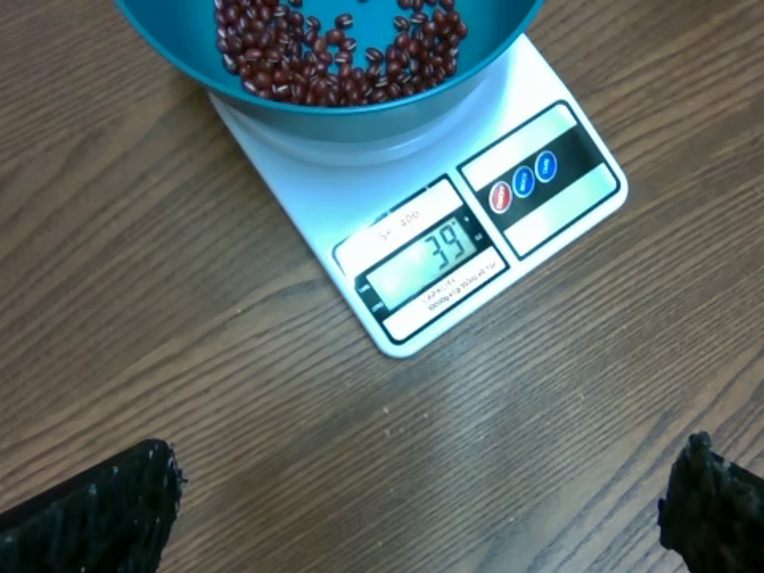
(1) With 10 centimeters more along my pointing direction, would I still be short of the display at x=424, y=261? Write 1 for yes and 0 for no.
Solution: 1
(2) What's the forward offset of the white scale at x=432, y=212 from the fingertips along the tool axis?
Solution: 167 millimeters
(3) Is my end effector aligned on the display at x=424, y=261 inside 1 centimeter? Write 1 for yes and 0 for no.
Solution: 0
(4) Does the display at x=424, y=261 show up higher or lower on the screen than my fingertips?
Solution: higher
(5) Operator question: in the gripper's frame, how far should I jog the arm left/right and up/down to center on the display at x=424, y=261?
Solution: left by 3 millimeters; down by 25 millimeters
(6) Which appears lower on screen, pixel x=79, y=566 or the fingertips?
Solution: pixel x=79, y=566
